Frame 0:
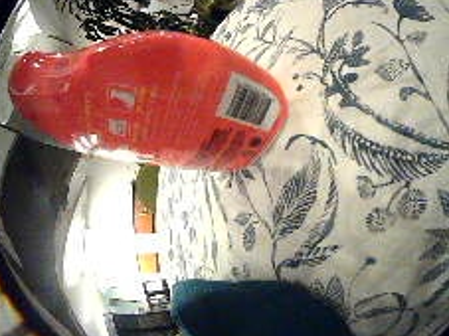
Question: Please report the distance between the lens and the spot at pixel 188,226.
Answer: 27.7 centimetres

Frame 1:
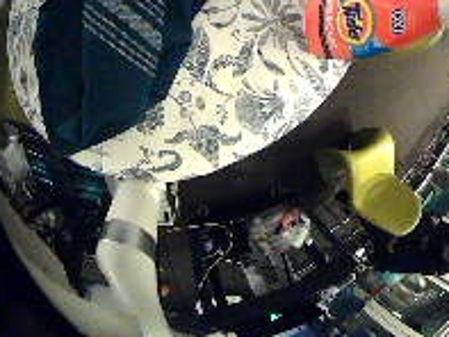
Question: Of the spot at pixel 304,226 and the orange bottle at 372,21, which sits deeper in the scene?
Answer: the spot at pixel 304,226

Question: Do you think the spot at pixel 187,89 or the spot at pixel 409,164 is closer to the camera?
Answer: the spot at pixel 187,89

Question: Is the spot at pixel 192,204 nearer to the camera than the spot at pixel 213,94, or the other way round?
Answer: the spot at pixel 213,94

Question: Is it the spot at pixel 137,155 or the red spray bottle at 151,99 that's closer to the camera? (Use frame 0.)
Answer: the red spray bottle at 151,99

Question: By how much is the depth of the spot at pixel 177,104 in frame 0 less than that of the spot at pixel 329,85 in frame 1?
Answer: 19.2 centimetres

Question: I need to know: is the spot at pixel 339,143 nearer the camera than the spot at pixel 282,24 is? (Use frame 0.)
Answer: yep

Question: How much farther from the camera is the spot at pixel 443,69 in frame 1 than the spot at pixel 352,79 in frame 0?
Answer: 85.5 centimetres

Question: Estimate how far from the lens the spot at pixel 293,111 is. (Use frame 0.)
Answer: 10.2 centimetres

